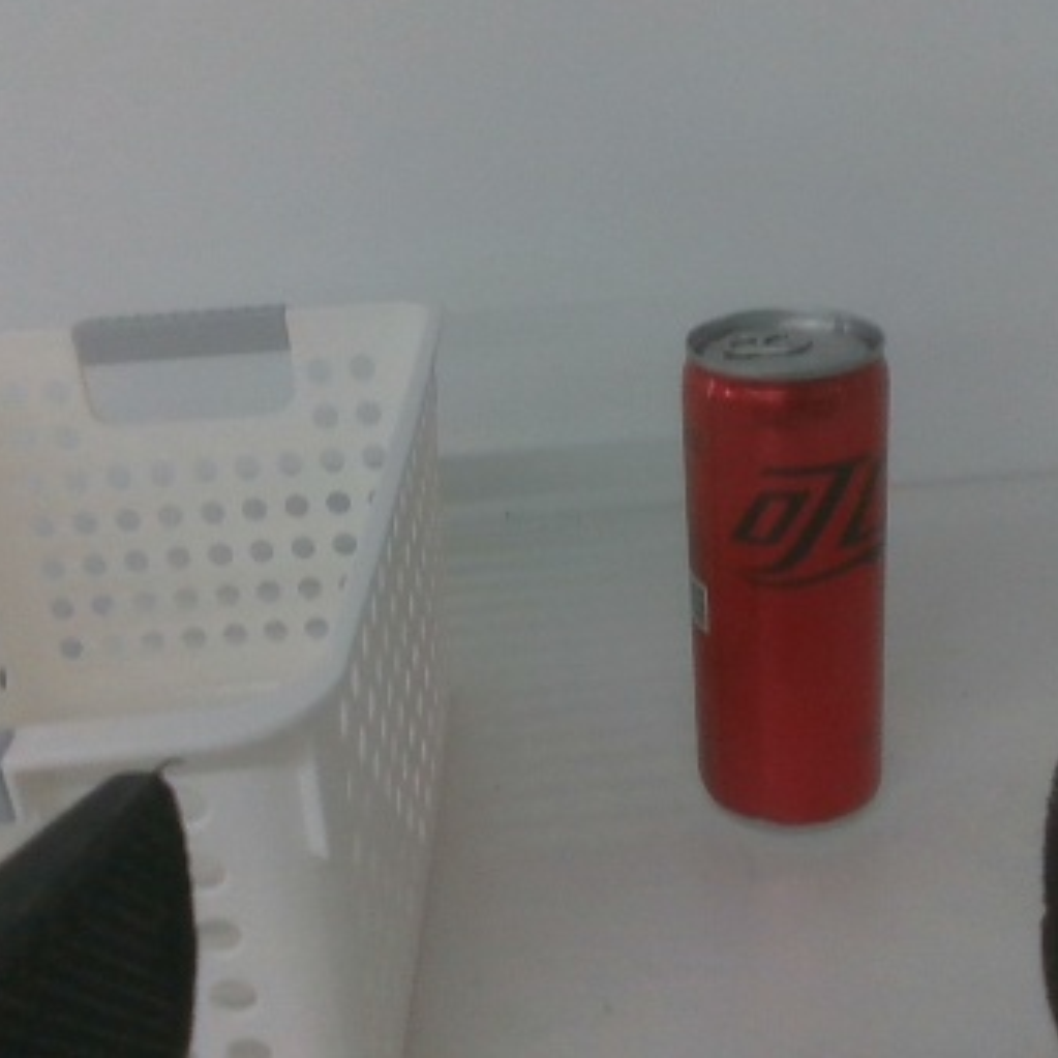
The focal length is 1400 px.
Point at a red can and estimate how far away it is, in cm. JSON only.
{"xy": [783, 370], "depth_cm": 35.8}
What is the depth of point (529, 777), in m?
0.462
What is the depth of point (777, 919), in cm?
39.0
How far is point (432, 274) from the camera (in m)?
0.599
